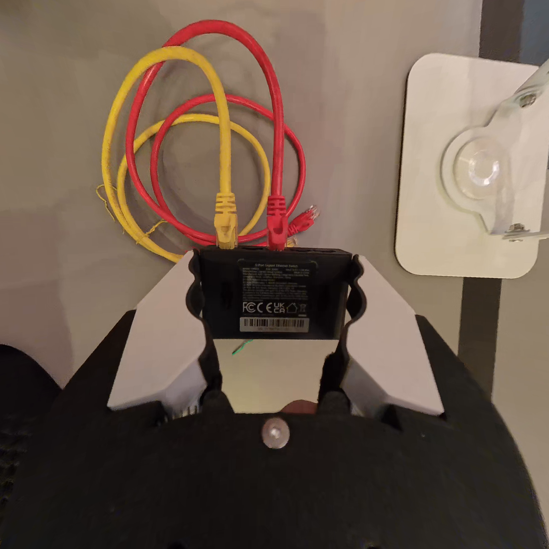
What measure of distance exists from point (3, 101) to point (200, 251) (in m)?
0.265

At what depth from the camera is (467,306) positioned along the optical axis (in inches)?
10.29

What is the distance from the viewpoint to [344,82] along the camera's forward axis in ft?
0.768

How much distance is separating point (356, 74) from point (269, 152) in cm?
11.9

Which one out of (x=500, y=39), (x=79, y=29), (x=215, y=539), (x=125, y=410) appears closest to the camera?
(x=215, y=539)

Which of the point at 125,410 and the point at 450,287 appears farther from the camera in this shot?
the point at 450,287

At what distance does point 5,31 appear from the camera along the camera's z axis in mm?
206

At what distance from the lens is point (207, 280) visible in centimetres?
12.6

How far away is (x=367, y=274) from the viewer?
4.27 inches

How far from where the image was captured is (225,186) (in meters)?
0.129

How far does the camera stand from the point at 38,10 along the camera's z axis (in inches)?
8.14

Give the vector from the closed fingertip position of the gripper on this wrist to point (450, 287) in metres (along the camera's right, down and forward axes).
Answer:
(0.197, 0.029, 0.106)

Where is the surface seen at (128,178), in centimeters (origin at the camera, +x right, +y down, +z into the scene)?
(-14.1, -9.3, 22.3)

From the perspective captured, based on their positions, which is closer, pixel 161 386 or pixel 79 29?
pixel 161 386

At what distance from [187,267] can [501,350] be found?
0.356 meters

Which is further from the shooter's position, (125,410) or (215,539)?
(125,410)

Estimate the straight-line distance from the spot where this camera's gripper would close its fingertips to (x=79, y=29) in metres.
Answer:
0.281

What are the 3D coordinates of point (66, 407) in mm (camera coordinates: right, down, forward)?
(-52, 33, 57)

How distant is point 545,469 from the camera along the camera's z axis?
0.928ft

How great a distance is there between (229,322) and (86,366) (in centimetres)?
7.0

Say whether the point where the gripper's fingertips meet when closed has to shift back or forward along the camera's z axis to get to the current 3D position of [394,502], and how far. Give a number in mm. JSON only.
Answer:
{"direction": "back", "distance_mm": 112}

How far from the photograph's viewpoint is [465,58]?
239 mm

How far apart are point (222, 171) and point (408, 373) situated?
12.7cm

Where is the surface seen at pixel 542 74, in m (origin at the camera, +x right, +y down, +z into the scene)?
(0.239, -0.179, 0.205)

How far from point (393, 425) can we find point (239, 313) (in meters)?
0.089

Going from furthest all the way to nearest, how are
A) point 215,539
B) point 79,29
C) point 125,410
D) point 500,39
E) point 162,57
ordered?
point 500,39, point 79,29, point 162,57, point 125,410, point 215,539

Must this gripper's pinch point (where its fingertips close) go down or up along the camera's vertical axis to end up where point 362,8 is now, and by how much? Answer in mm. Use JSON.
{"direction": "up", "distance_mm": 252}
